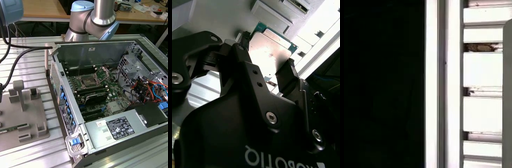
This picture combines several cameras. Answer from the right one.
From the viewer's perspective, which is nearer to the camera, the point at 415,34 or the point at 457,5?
the point at 457,5

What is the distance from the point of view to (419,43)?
1.099 metres

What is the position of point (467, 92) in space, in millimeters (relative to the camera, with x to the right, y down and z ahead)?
(35, 8, 242)

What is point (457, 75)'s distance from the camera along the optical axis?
0.241m

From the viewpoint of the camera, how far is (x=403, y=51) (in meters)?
1.125

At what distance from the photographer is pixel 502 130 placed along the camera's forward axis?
22.3 centimetres

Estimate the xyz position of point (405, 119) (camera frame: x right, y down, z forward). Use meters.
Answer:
(-0.087, 0.142, 1.143)

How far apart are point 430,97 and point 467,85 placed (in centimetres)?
3.5

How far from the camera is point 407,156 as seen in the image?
1.144m

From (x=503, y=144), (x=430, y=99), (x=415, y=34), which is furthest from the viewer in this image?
(x=415, y=34)

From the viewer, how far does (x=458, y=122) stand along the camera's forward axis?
242 millimetres

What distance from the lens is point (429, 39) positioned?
24.8cm

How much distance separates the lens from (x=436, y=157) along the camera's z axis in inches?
9.83

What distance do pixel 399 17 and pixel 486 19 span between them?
936mm

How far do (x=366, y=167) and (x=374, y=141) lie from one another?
117 millimetres

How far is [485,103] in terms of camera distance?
0.234 metres

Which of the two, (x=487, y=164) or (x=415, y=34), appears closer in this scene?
(x=487, y=164)

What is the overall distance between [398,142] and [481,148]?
0.954 metres

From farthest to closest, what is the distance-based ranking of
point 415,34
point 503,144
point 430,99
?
point 415,34, point 430,99, point 503,144

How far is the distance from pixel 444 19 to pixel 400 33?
90.3cm

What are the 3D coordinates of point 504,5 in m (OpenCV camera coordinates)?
(0.064, -0.067, 0.224)

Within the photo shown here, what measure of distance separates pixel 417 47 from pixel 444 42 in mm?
863

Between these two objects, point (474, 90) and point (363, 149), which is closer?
point (474, 90)
